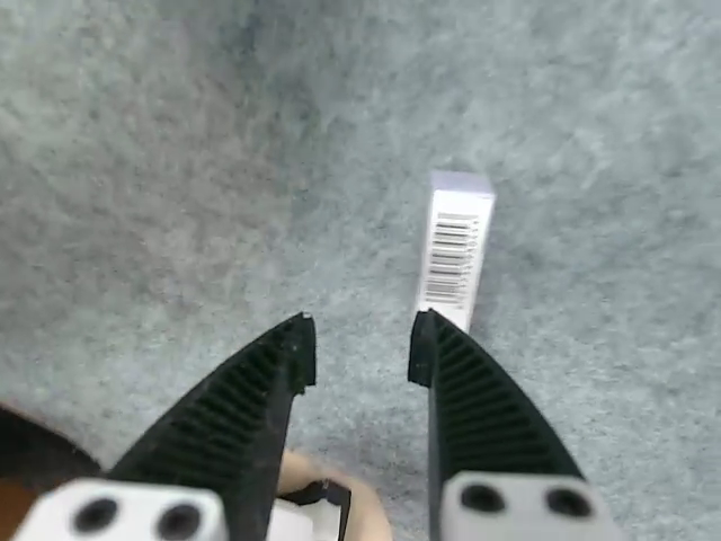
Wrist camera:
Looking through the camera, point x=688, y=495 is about 0.20 meters away.
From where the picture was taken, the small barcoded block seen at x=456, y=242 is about 0.14 meters away.
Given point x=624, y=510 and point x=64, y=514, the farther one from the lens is point x=624, y=510.
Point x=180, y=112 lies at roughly 0.14 meters from the camera.
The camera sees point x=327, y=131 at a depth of 0.14 meters.
